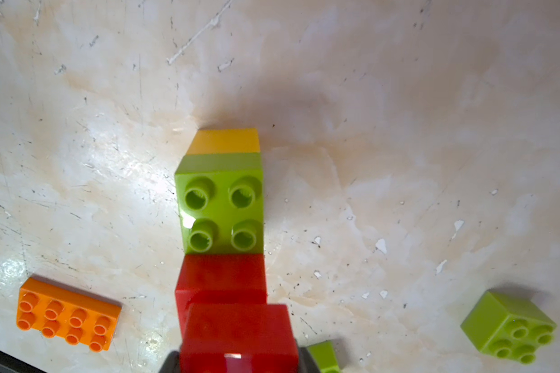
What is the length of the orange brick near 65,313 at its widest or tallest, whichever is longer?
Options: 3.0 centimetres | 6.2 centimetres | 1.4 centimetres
6.2 centimetres
